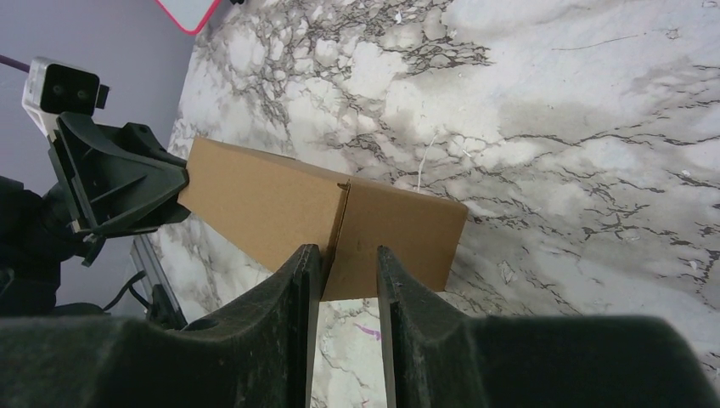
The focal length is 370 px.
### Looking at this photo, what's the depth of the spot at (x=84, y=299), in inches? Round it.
27in

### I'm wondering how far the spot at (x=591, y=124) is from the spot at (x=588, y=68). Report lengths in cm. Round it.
3cm

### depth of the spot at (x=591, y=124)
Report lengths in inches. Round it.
7in

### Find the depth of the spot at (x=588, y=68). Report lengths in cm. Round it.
17cm

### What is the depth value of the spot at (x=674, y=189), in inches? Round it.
6in

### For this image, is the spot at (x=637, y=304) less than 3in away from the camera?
no

